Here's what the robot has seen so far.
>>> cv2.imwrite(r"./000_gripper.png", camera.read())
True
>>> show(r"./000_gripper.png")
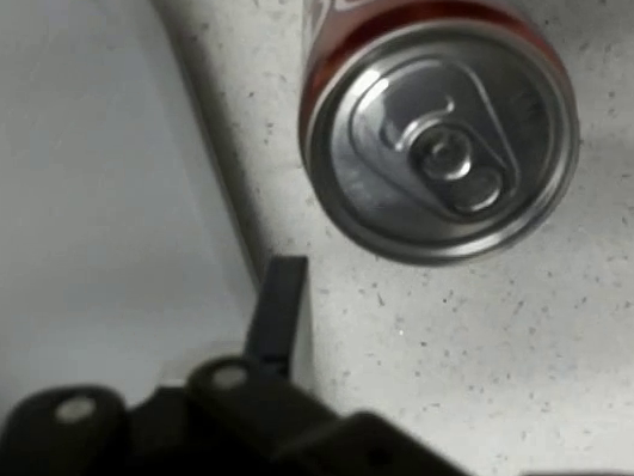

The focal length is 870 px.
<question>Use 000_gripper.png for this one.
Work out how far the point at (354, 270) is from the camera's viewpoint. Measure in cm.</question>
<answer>The point at (354, 270) sits about 30.9 cm away.</answer>
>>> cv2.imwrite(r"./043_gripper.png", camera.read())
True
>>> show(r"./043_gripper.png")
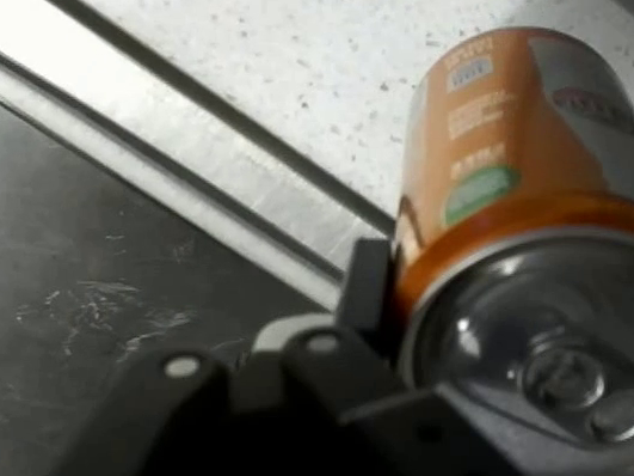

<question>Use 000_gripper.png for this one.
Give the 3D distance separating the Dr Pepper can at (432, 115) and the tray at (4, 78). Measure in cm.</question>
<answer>Estimated: 16.2 cm.</answer>
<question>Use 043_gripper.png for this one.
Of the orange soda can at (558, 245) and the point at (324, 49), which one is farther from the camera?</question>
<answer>It would be the point at (324, 49).</answer>
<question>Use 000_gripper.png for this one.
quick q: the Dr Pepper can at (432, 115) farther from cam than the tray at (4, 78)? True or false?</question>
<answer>False</answer>
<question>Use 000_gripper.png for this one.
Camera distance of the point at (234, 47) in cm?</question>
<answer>About 26.5 cm.</answer>
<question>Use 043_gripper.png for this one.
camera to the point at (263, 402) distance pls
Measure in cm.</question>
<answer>That's 12.2 cm.</answer>
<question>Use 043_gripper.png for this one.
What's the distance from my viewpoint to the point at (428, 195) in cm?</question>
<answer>15.7 cm, roughly.</answer>
